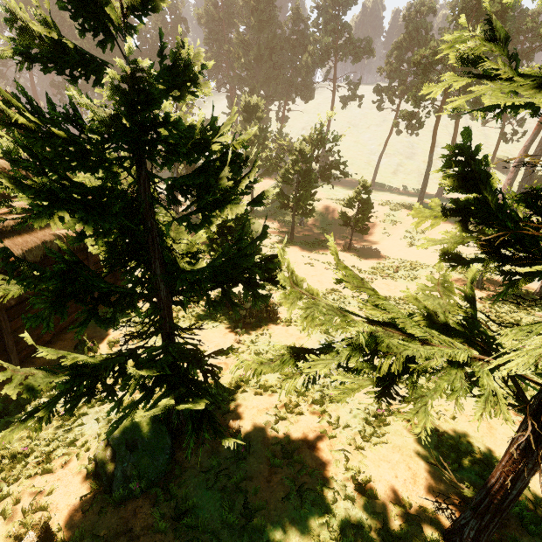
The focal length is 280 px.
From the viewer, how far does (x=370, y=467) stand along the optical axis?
5.89 metres

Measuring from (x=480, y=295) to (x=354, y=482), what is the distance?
47.1ft

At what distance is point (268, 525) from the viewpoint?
499 centimetres

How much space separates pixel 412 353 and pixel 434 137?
35701 millimetres

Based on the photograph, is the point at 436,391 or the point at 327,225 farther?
the point at 327,225

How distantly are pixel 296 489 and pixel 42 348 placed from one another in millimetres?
5367

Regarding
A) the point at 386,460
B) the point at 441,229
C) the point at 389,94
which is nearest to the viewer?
the point at 386,460

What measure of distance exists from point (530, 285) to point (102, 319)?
2248cm

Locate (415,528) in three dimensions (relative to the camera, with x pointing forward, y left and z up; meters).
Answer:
(4.96, -2.61, -4.64)

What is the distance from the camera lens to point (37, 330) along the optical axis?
9.07 metres

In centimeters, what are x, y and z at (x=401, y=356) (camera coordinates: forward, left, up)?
(308, -145, -95)

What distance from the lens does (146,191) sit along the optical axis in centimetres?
453

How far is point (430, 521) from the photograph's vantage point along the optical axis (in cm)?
505

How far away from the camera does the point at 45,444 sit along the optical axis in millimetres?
6227

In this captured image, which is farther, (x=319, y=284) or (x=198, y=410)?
(x=319, y=284)

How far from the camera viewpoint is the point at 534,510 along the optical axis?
5.36m

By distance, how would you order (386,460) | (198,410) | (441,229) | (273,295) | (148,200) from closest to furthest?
(198,410) < (148,200) < (386,460) < (273,295) < (441,229)

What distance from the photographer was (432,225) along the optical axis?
4.61m

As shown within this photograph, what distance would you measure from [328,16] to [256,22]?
435 inches

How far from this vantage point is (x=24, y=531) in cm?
445

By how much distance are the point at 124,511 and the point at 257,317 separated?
8.34m

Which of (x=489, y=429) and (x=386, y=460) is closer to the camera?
(x=386, y=460)

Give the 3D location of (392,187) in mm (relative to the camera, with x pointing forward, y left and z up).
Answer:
(48893, -21182, 14536)
